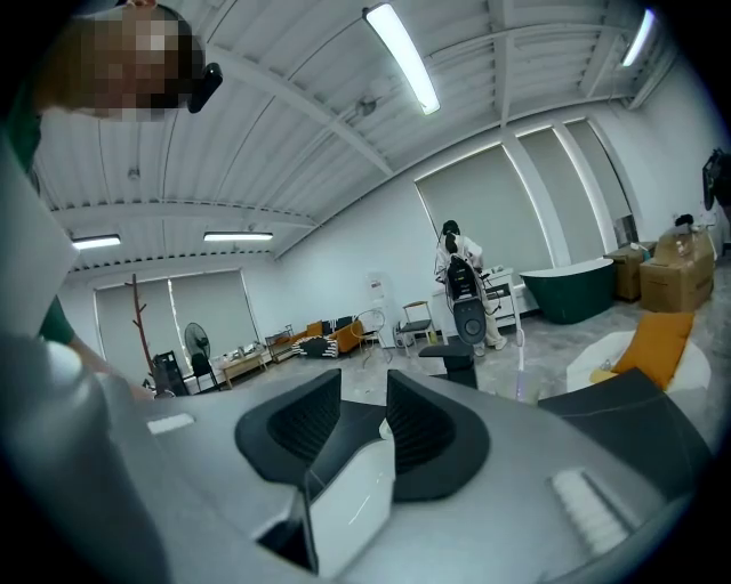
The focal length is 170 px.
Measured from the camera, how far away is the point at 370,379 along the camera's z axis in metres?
2.011

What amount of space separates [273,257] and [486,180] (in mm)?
5121

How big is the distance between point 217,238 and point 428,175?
351.9 centimetres

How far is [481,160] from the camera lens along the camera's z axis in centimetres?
198.4

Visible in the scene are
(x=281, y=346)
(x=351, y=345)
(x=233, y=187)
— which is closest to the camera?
(x=233, y=187)

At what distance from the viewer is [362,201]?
3101 mm

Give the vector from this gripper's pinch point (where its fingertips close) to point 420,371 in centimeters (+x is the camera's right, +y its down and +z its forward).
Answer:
(71.8, 94.2, 169.7)

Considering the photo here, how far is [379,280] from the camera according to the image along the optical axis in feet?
9.721

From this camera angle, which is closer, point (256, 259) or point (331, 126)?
point (331, 126)

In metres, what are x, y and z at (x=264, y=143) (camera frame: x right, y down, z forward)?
(-1.034, -1.556, 1.424)

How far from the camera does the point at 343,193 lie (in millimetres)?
3024

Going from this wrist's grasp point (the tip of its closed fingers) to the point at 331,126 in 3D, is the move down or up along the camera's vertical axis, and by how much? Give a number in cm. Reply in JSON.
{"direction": "up", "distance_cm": 162.3}

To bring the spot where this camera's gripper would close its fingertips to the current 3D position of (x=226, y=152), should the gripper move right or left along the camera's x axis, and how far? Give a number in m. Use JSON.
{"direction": "left", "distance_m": 1.412}

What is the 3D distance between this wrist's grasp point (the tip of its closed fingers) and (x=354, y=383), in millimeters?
2243

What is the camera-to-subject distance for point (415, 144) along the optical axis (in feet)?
6.976

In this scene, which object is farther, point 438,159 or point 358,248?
point 358,248

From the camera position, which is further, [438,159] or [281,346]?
[281,346]

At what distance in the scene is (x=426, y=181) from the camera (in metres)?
2.505

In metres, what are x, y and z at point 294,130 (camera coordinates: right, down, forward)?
(-0.699, -1.668, 1.419)

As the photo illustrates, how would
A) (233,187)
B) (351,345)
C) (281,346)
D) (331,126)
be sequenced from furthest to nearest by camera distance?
1. (281,346)
2. (351,345)
3. (233,187)
4. (331,126)

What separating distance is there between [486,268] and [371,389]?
2.321m

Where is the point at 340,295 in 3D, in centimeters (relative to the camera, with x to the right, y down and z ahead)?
(-38.6, 23.1, 363.2)

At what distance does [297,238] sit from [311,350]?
100.85 inches

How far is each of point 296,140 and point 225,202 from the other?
4.549 ft

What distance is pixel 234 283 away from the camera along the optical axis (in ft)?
12.237

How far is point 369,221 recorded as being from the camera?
3.090 m

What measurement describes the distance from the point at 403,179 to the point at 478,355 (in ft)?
9.358
